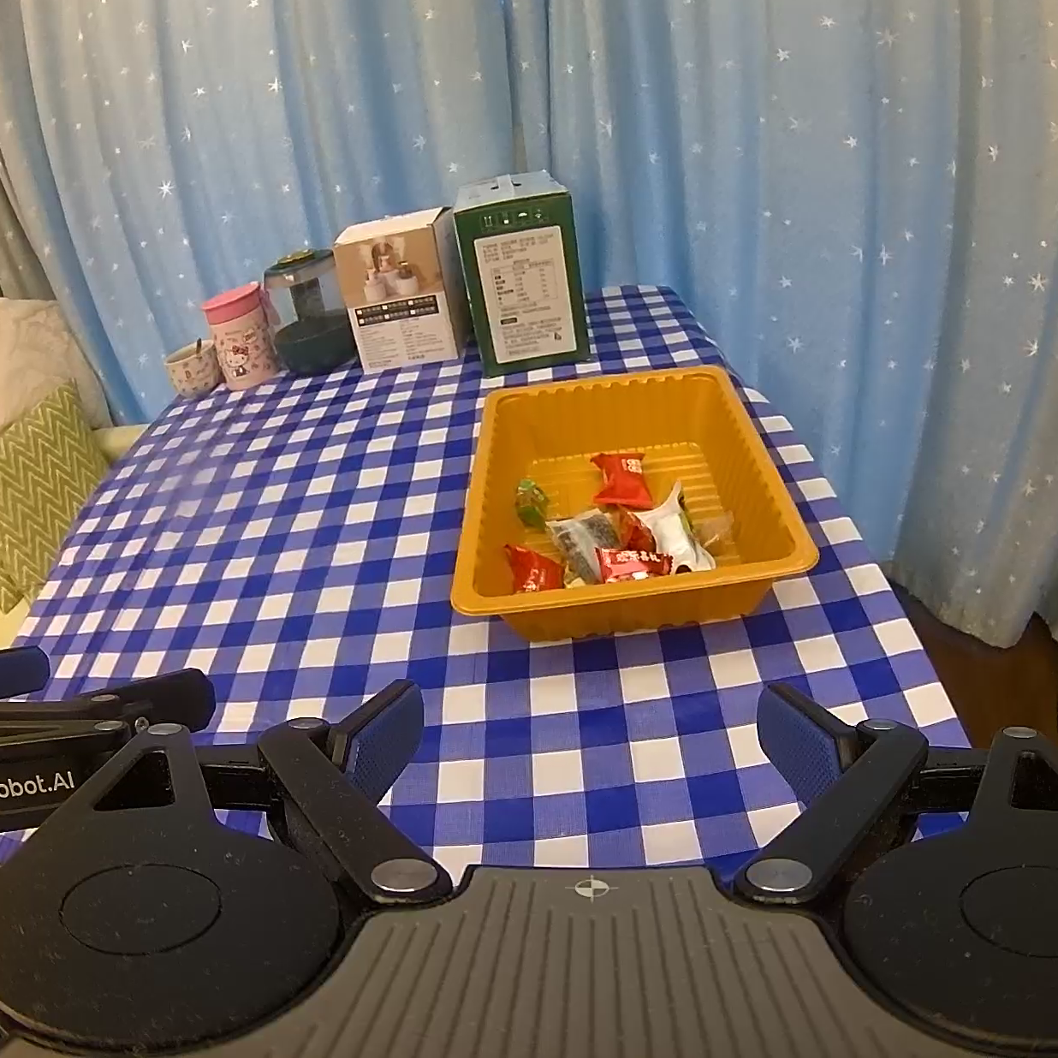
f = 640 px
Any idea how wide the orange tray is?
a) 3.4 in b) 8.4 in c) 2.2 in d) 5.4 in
b
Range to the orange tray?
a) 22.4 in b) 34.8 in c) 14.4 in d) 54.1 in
a
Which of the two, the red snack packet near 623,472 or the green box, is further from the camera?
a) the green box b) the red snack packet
a
